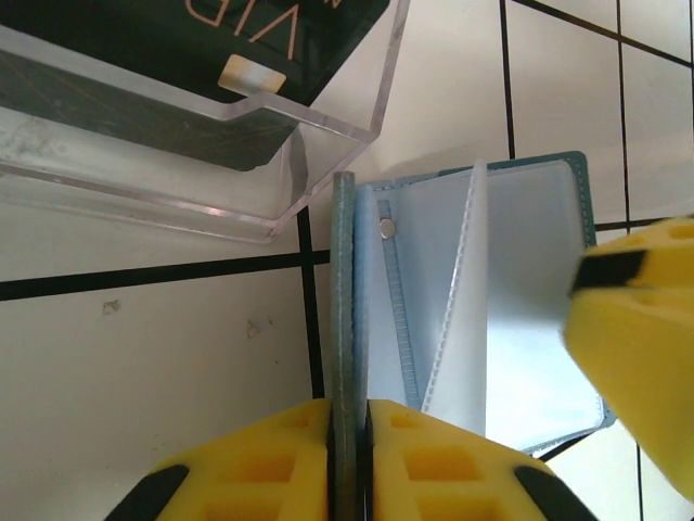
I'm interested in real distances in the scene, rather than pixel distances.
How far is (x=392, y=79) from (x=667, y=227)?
9.3 cm

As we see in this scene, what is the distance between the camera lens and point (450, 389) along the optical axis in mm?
132

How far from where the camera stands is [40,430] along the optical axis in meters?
0.09

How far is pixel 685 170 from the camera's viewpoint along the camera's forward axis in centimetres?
27.6

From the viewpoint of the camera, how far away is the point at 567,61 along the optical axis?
7.87 inches

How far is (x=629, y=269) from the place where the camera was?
4.36 inches

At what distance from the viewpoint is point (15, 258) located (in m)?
0.09

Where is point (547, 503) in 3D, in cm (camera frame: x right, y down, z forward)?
(2.6, 3.1, 5.4)

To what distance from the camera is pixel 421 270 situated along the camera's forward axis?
134 millimetres

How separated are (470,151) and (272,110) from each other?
110 millimetres

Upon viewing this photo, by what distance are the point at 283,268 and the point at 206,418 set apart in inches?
1.73

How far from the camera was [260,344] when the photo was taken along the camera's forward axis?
118 mm

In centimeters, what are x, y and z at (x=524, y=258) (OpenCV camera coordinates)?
(5.9, -0.1, 14.1)

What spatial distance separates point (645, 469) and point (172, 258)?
283 mm

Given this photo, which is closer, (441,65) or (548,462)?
(441,65)

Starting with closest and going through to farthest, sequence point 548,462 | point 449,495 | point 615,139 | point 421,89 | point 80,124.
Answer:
point 449,495, point 80,124, point 421,89, point 548,462, point 615,139

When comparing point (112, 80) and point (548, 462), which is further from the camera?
point (548, 462)

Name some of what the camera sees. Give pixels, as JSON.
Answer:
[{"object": "clear tray", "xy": [325, 119]}]
